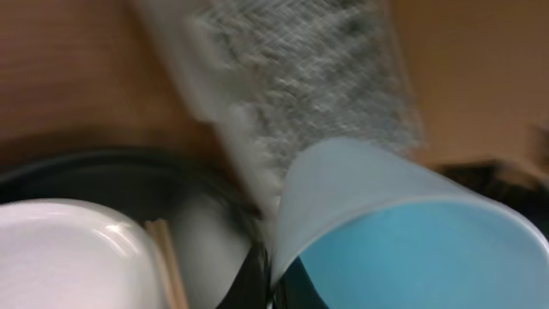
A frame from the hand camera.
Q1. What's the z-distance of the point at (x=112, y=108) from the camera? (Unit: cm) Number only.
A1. 26.4

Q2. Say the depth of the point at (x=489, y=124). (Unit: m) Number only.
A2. 0.663

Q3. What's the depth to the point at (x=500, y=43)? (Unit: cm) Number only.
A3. 58.3

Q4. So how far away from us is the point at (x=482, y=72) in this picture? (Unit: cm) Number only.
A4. 62.2

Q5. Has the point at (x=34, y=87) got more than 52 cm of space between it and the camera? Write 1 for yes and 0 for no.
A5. 0

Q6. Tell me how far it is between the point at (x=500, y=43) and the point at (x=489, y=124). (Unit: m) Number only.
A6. 0.186

